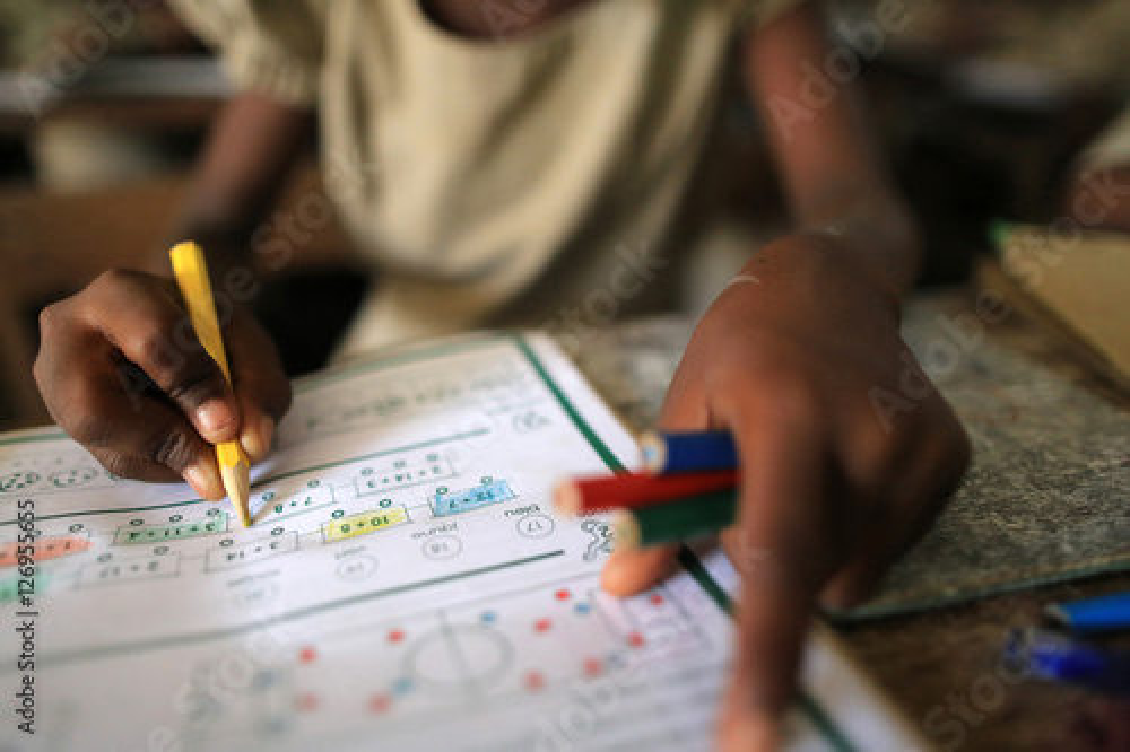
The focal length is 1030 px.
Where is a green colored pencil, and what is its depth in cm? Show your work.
Location: (674, 520)
Edge pixels: (615, 534), (735, 504)
Apparent size = √((735 - 615)² + (534 - 504)²) = 124 px
Real size ≈ 3.3 cm
Distance from the camera = focal length · real size / apparent size = 1030 · 3.3 / 124 = 27.4 cm
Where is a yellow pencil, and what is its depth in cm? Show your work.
Location: (215, 348)
Edge pixels: (186, 242), (247, 527)
Apparent size = √((247 - 186)² + (527 - 242)²) = 291 px
Real size ≈ 11.5 cm
Distance from the camera = focal length · real size / apparent size = 1030 · 11.5 / 291 = 40.7 cm
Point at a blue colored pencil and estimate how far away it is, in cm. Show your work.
Location: (688, 452)
Edge pixels: (642, 452), (735, 452)
Apparent size = 735 - 642 = 93 px
Real size ≈ 2.5 cm
Distance from the camera = focal length · real size / apparent size = 1030 · 2.5 / 93 = 27.7 cm
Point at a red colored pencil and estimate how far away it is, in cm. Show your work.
Location: (636, 491)
Edge pixels: (554, 500), (735, 479)
Apparent size = √((735 - 554)² + (500 - 479)²) = 182 px
Real size ≈ 4.7 cm
Distance from the camera = focal length · real size / apparent size = 1030 · 4.7 / 182 = 26.6 cm
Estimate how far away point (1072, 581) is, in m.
0.32
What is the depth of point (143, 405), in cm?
36.9
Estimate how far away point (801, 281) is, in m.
0.34
